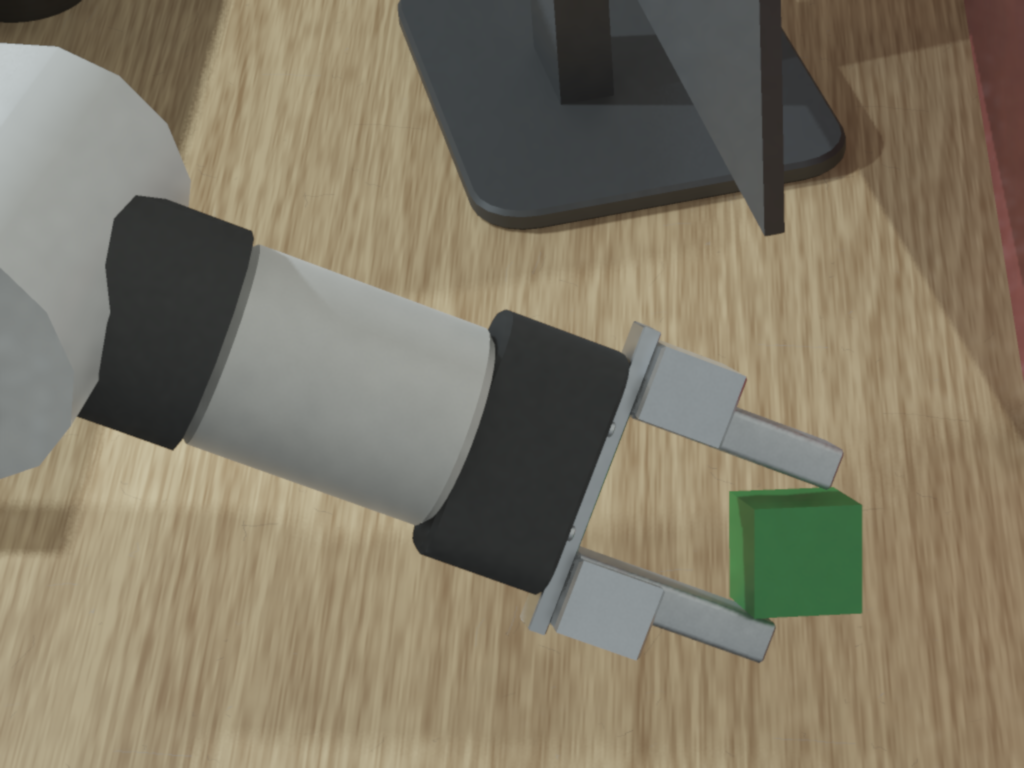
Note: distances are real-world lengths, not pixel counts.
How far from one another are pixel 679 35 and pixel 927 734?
0.324 m

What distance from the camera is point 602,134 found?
51.42 inches

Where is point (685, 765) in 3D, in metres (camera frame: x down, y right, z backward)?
(0.130, 0.059, -0.997)

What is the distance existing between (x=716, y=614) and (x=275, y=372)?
0.525 ft

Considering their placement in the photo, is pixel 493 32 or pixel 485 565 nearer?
pixel 485 565

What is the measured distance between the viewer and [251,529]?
3.660ft

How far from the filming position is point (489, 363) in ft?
2.867

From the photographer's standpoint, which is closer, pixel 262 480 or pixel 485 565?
pixel 485 565

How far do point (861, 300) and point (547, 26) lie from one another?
0.215m

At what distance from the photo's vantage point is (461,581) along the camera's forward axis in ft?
3.551

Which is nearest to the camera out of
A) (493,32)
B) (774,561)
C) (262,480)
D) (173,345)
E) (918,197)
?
(173,345)

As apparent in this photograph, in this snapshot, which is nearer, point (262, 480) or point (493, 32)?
point (262, 480)

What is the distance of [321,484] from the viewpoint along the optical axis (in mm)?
876

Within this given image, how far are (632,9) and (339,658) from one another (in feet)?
1.494

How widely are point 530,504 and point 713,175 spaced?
41.7 centimetres

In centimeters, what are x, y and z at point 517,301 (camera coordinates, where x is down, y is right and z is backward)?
(-3.5, 0.2, -122.4)

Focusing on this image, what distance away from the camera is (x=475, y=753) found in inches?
39.72

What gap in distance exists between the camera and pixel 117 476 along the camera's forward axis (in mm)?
1148

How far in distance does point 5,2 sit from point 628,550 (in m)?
0.520

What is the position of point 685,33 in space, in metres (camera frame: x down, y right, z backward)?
(-0.140, 0.069, -1.167)

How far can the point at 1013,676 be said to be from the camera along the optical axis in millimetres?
1021

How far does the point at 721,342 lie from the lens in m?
1.191

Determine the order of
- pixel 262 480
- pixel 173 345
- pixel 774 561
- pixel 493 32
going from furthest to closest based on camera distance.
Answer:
1. pixel 493 32
2. pixel 262 480
3. pixel 774 561
4. pixel 173 345
